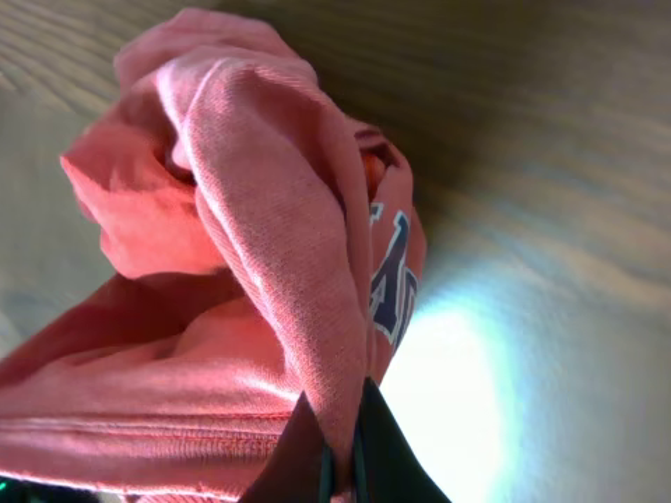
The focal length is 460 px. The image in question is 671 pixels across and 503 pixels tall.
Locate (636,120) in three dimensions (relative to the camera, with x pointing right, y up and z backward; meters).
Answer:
(0.134, 0.058, -0.198)

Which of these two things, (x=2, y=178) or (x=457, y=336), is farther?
(x=2, y=178)

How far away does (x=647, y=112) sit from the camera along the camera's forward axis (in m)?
0.196

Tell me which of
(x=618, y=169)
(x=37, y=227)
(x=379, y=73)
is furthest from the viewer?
(x=37, y=227)

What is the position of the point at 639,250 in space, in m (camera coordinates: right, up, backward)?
(0.141, 0.000, -0.208)

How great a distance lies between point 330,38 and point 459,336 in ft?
0.596

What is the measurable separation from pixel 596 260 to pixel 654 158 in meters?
0.052

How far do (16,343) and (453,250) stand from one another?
1.511ft

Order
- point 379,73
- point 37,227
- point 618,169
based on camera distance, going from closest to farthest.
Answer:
1. point 618,169
2. point 379,73
3. point 37,227

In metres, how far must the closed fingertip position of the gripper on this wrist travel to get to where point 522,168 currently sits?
0.175

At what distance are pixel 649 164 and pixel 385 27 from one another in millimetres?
144

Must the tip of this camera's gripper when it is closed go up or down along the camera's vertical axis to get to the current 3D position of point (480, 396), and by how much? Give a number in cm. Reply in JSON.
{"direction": "down", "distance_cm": 4.8}

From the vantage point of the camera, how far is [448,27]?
0.734 ft

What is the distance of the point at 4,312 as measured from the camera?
1.524 feet

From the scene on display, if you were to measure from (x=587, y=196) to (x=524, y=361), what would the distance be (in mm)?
92

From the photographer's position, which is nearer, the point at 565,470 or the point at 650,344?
the point at 650,344

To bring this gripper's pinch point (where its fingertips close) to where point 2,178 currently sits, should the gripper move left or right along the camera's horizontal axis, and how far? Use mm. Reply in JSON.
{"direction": "left", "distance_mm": 308}

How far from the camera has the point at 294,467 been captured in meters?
0.061

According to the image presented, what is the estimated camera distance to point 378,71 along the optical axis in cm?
24.4

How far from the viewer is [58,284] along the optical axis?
41.3 cm

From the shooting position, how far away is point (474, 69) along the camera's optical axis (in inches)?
8.76

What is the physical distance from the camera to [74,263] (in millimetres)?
396

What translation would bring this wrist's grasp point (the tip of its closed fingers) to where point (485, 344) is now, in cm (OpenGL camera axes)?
(8.2, -1.7, -15.5)

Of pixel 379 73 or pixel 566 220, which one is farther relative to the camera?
pixel 379 73

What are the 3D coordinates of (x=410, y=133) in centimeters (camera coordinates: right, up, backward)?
(4.0, 6.4, -24.3)

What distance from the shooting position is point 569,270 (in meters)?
0.223
